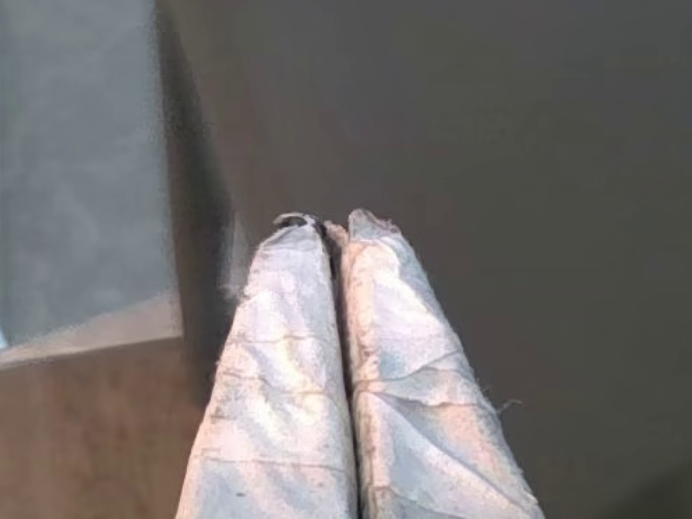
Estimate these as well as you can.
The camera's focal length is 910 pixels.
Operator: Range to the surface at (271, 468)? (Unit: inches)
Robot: about 3.4 in
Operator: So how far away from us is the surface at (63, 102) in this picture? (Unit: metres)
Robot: about 1.117 m
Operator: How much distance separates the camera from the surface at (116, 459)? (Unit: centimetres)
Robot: about 84.4 cm
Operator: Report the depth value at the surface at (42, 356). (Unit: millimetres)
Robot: about 900 mm
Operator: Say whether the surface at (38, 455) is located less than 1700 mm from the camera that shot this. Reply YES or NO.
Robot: YES
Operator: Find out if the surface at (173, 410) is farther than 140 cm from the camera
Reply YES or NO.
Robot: NO
